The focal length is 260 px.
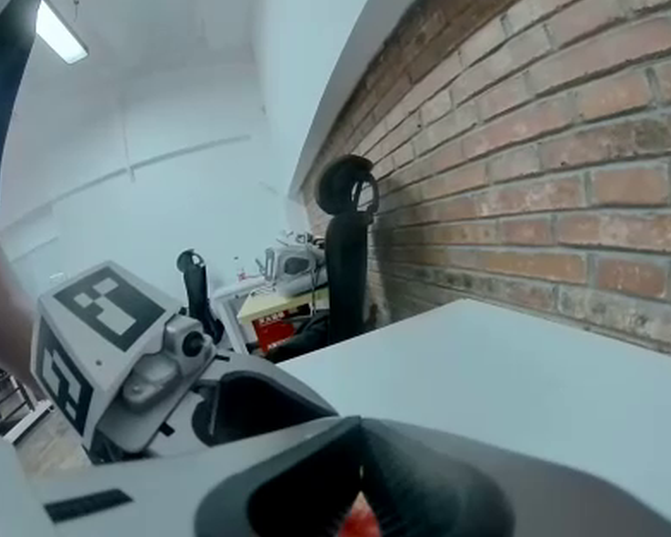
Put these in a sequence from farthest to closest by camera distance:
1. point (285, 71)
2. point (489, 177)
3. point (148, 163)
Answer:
1. point (148, 163)
2. point (285, 71)
3. point (489, 177)

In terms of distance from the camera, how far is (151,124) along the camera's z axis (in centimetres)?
206.0

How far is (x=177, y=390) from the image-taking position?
14.4cm

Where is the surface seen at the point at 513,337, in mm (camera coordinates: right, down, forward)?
(280, 105, 343)

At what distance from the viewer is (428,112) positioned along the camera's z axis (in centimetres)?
53.1

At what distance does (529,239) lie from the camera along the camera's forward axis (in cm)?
36.6

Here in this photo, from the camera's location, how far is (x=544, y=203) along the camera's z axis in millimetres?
323

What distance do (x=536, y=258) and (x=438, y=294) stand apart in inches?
12.88

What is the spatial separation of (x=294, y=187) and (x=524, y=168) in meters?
1.860

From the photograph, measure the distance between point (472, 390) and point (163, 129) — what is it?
2897 millimetres

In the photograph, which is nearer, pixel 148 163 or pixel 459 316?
pixel 459 316

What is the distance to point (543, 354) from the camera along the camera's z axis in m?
0.277

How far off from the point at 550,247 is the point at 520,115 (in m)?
0.217

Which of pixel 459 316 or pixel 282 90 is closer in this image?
pixel 459 316

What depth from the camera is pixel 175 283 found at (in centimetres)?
215.0

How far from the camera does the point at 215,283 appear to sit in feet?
7.346

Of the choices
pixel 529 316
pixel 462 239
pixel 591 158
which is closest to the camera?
pixel 591 158

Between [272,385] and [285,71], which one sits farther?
[285,71]

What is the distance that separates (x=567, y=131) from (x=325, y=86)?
2.234ft

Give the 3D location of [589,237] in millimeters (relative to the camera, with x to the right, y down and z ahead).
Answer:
(347, -53, 263)

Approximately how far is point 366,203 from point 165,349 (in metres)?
0.851

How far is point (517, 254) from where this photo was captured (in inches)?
15.62

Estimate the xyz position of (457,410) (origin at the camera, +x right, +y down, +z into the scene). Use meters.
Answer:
(0.134, 0.159, 0.244)
